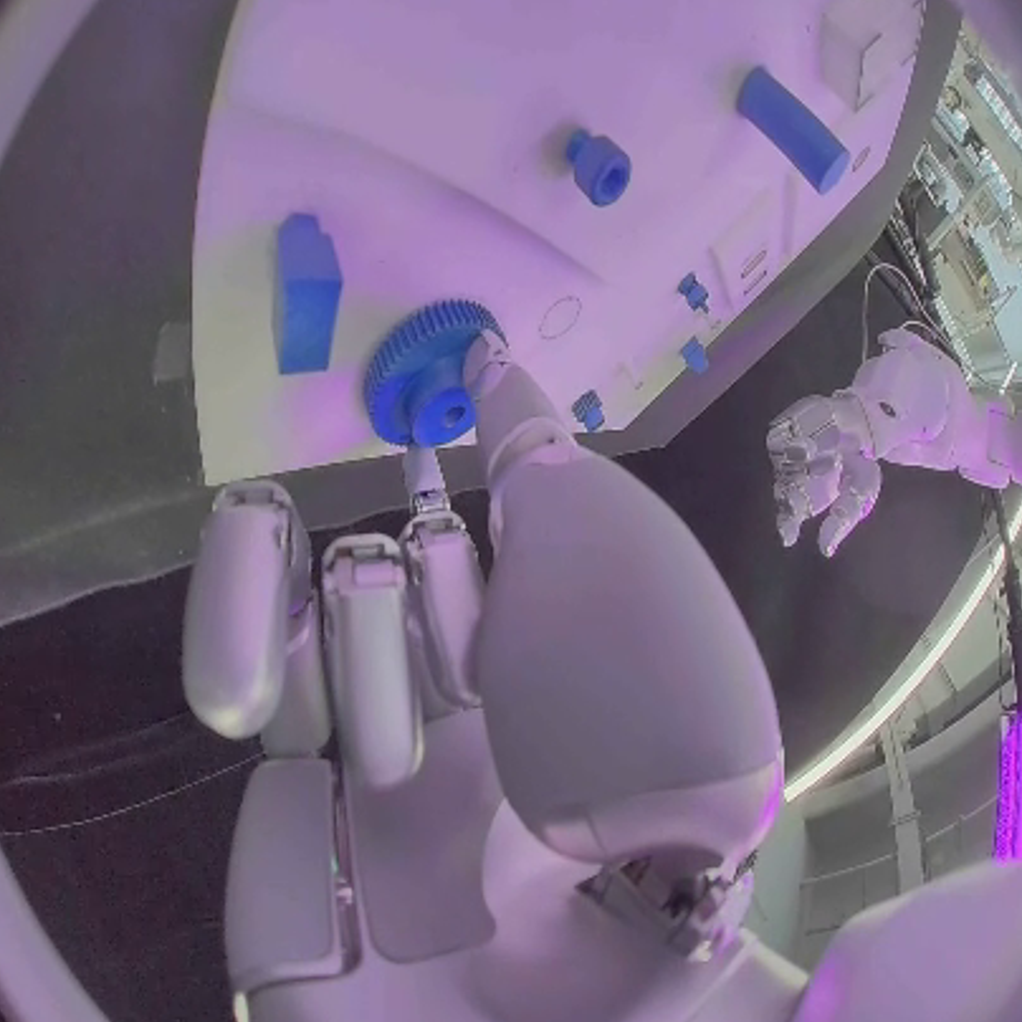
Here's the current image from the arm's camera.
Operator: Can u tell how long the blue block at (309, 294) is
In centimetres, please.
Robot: Around 3.1 centimetres.
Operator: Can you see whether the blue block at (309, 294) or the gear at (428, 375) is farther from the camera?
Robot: The gear.
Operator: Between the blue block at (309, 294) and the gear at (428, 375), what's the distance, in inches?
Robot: Around 2.4 inches.
